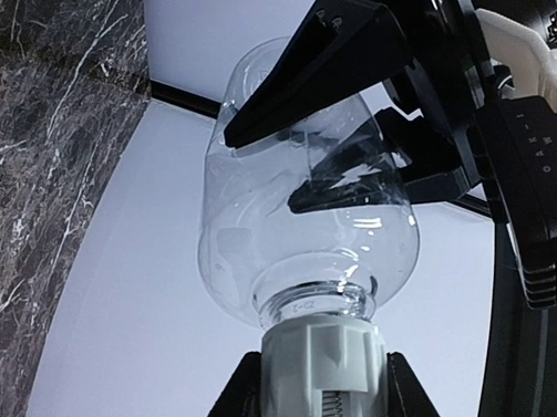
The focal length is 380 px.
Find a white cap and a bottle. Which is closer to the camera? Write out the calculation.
White cap: at (325, 362), depth ≈ 7.6 cm
Bottle: at (309, 243), depth ≈ 10.1 cm
Depths: 7.6 < 10.1
Closer: white cap
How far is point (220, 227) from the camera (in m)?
0.112
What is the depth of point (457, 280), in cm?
85.7
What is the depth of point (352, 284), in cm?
9.8
